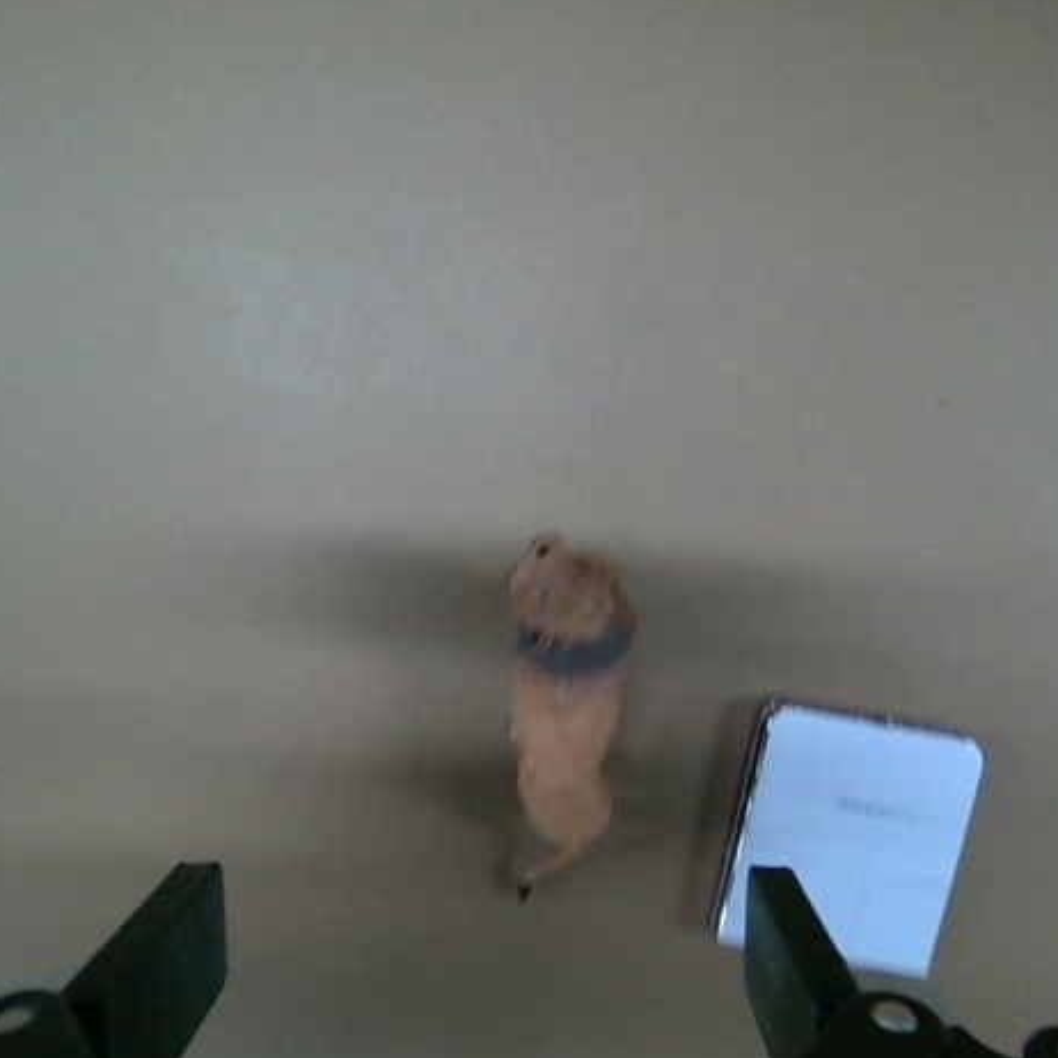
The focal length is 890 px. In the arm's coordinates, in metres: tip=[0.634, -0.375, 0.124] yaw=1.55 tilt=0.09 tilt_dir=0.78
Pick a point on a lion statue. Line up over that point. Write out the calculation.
Lion statue: pixel (564, 708)
Going straight down, the gripper lands at: (485, 678)
Gap right in the picture ≈ 0.021 m
Gap up in the picture ≈ 0.009 m, after correcting for the viewing angle (in raw pixels, the point is below the landing spot)
Picture right, in the arm's axes = (cos(yaw), sin(yaw)) = (cos(1.55), sin(1.55)) = (0.021, 1.000)
Picture up, in the arm's axes = (-sin(yaw), cos(yaw)) = (-1.000, 0.021)
Move = gap right × picture right + gap up × picture up = 0.021 × (0.021, 1.000) + 0.009 × (-1.000, 0.021) = (-0.009, 0.021) m
Goal = tip + move = (0.634, -0.375) + (-0.009, 0.021) = (0.625, -0.354) m
Length of the move = √((-0.009)² + 0.021²) = 0.023 m
Lined up to begin with (within 0.02 m)? 0.023 ≥ 0.02, so no
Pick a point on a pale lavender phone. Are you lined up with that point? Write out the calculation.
Pale lavender phone: pixel (855, 841)
Going straight down, the gripper lands at: (485, 678)
Gap right in the picture ≈ 0.122 m
Gap up in the picture ≈ -0.058 m
Picture right, in the arm's axes = (cos(yaw), sin(yaw)) = (cos(1.55), sin(1.55)) = (0.021, 1.000)
Picture up, in the arm's axes = (-sin(yaw), cos(yaw)) = (-1.000, 0.021)
Move = gap right × picture right + gap up × picture up = 0.122 × (0.021, 1.000) + (-0.058) × (-1.000, 0.021) = (0.061, 0.121) m
Goal = tip + move = (0.634, -0.375) + (0.061, 0.121) = (0.695, -0.254) m
Length of the move = √(0.061² + 0.121²) = 0.136 m
Lined up (within 0.02 m)? 0.136 ≥ 0.02, so no
